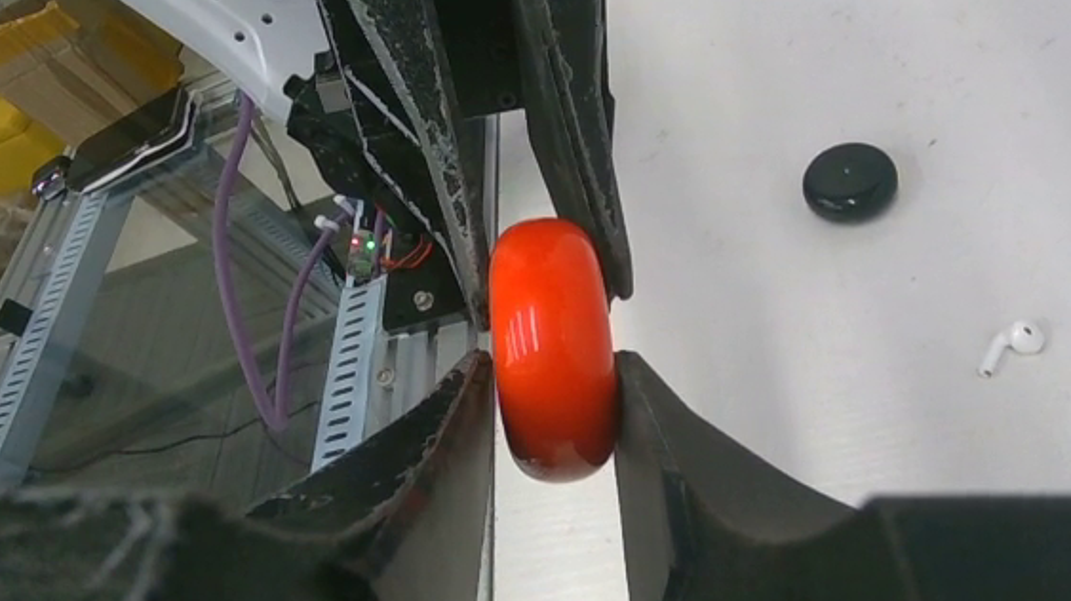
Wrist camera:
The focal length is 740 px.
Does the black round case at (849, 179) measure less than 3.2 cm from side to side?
no

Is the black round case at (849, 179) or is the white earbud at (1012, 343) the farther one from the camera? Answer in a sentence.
The black round case is further.

